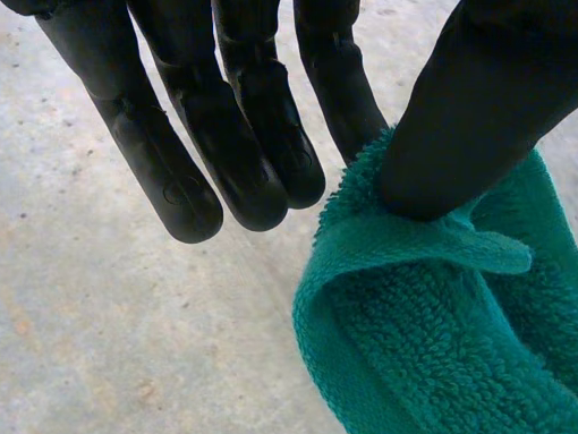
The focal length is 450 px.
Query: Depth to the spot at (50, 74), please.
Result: 78.9 centimeters
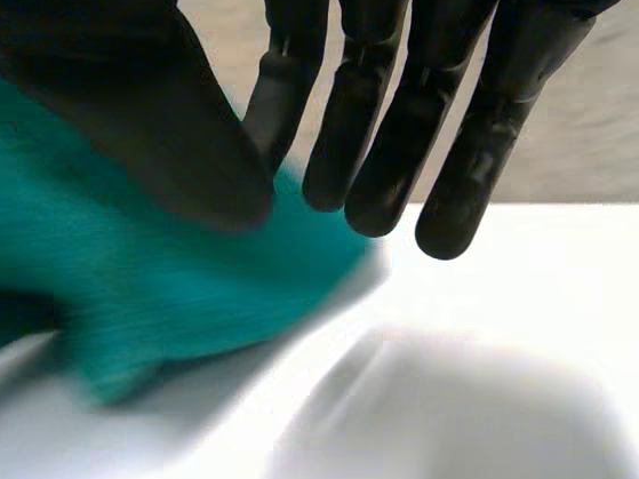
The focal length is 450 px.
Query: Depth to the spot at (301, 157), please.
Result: 65.6 centimeters
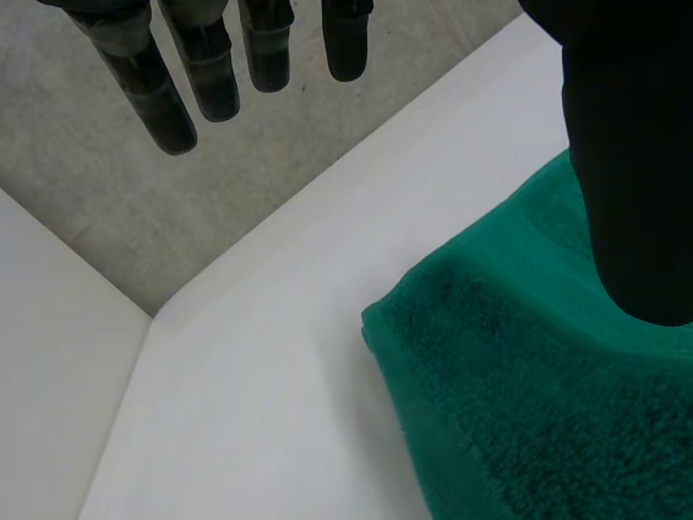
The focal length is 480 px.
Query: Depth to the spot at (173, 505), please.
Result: 28.9 centimeters
